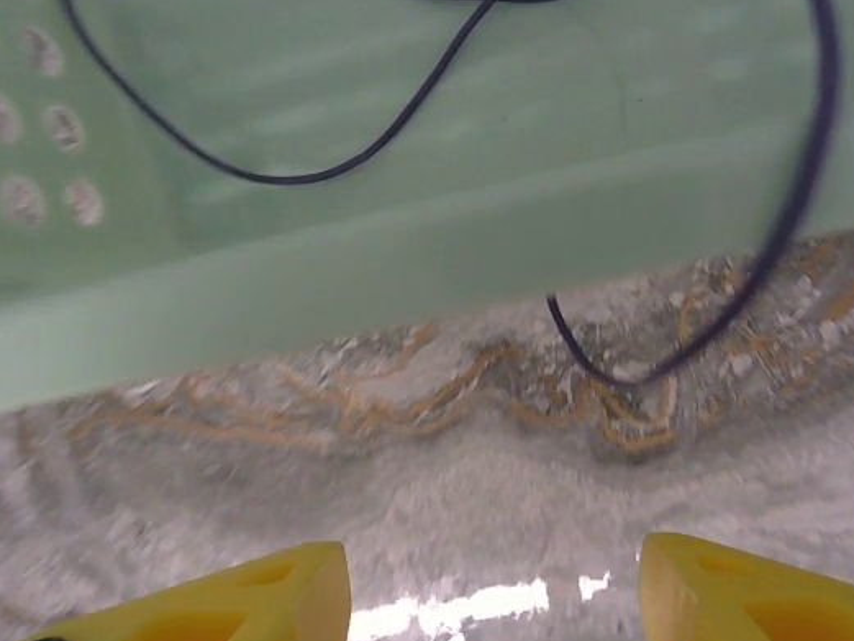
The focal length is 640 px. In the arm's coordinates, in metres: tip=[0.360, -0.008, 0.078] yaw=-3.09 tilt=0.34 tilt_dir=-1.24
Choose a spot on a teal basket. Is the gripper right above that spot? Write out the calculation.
Teal basket: at (610, 131)
Where the gripper would land: (517, 448)
Offset right in the image: about 0.021 m
Offset up in the image: about 0.071 m
Image right, in the arm's axes = (cos(yaw), sin(yaw)) = (cos(-3.09), sin(-3.09)) = (-0.999, -0.052)
Image up, in the arm's axes = (-sin(yaw), cos(yaw)) = (0.052, -0.999)
Move = offset right * image right + offset up * image up = 0.021 * (-0.999, -0.052) + 0.071 * (0.052, -0.999) = (-0.017, -0.072) m
Goal = tip + move = (0.360, -0.008) + (-0.017, -0.072) = (0.343, -0.080) m
Distance to move = sqrt((-0.017)^2 + (-0.072)^2) = 0.074 m
Lined up (within 0.02 m)? 0.074 >= 0.02, so no
